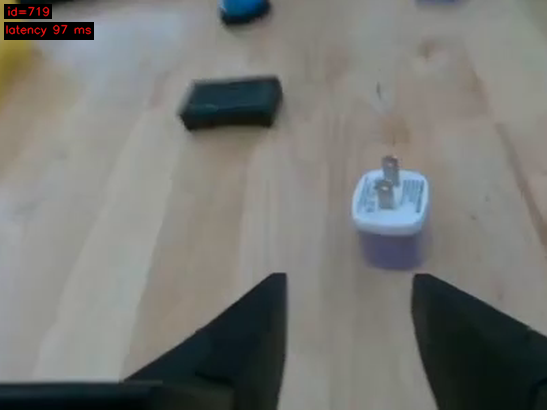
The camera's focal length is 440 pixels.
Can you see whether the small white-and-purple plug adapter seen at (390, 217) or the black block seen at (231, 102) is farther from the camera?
the black block

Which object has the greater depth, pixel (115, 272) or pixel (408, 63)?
pixel (408, 63)

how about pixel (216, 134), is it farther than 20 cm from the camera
yes

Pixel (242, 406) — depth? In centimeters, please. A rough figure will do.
roughly 6 cm

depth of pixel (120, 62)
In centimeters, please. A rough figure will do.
roughly 39 cm

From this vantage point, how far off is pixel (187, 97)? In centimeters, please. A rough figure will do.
roughly 30 cm

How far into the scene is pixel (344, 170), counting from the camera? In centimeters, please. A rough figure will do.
roughly 24 cm

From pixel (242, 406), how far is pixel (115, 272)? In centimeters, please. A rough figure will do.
roughly 19 cm

